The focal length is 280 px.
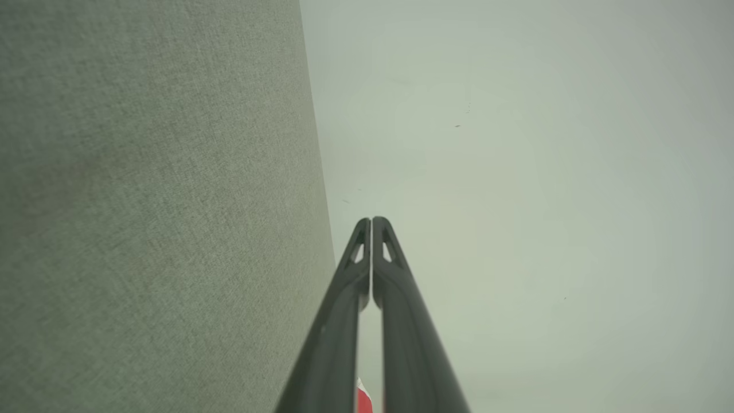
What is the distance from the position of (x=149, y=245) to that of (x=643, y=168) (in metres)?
0.792

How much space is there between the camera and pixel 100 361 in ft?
0.423

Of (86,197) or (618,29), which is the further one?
(618,29)

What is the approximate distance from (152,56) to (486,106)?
0.556m

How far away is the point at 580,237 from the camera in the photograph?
0.618m

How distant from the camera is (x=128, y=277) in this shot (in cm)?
14.3

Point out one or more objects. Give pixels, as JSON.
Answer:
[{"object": "garment", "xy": [362, 400]}]

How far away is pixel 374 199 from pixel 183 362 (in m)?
0.518

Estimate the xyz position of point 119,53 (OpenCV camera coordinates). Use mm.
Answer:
(-130, -85, 135)

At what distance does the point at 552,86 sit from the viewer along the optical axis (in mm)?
524

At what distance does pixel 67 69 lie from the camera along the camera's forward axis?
0.368 feet

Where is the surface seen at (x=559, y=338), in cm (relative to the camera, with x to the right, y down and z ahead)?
(54.5, 34.6, 77.2)

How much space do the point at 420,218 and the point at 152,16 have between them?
589mm

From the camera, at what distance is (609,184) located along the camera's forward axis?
57.3 cm

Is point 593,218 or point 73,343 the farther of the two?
point 593,218

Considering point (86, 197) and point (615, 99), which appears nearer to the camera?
point (86, 197)

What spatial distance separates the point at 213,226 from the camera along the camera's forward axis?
20.7 cm

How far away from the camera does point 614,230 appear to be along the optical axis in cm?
60.5
